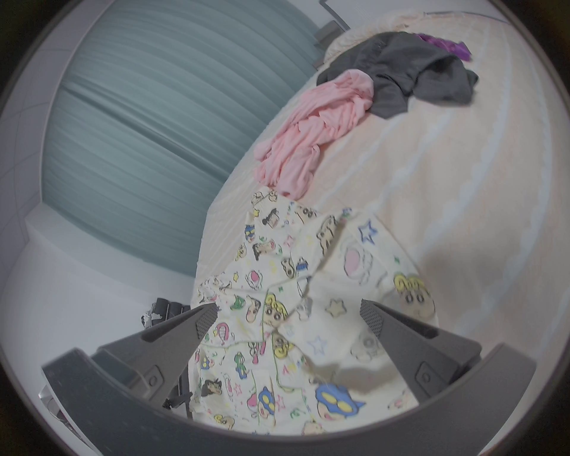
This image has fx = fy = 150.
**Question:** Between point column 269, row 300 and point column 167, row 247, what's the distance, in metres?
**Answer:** roughly 2.070 m

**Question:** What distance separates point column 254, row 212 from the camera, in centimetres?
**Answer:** I'd say 35.4 cm.

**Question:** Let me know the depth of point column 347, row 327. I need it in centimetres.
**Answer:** About 12.9 cm.

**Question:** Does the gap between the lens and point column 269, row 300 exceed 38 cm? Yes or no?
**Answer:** no

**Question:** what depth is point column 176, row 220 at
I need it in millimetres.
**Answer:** Approximately 1500 mm.

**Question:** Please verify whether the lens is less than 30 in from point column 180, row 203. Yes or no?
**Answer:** no

